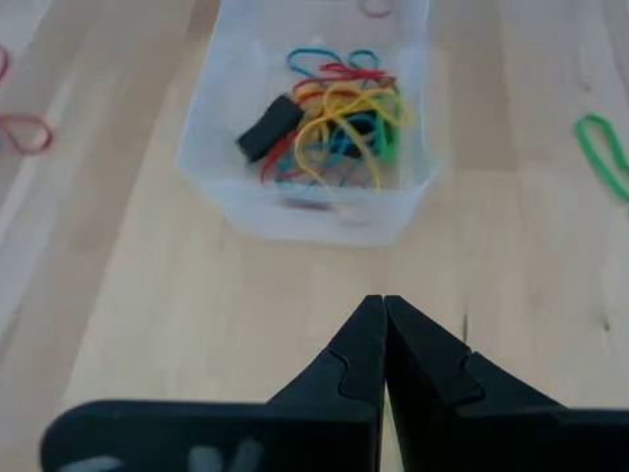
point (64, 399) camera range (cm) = 25
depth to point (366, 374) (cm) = 7
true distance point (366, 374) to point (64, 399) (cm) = 26
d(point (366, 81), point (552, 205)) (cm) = 17
